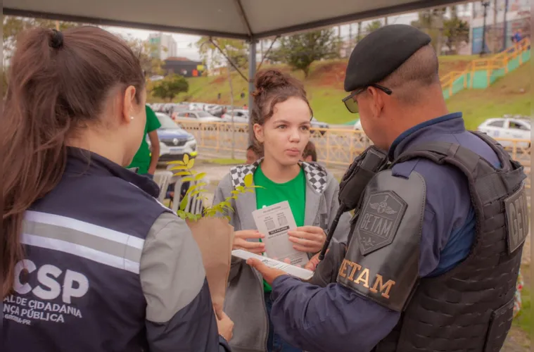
I'd like the distance from the camera to the white folded pamphlet at x=275, y=264. (in centimeters) Number only. Answer: 141.4
Which is at less depth: point x=28, y=93 or the sunglasses? Answer: point x=28, y=93
Between point x=392, y=53 and point x=95, y=72, what's closest to the camera? Answer: point x=95, y=72
Point x=113, y=226 — depth in centimeters? Number only. Answer: 98.8
In the actual world, the sunglasses at x=353, y=102 is how far from the white folded pamphlet at x=275, y=264 in centimeters? Number only. Answer: 40.5
how far between point x=113, y=226 and point x=95, y=72
(in centimeters) Number only. Answer: 25.5
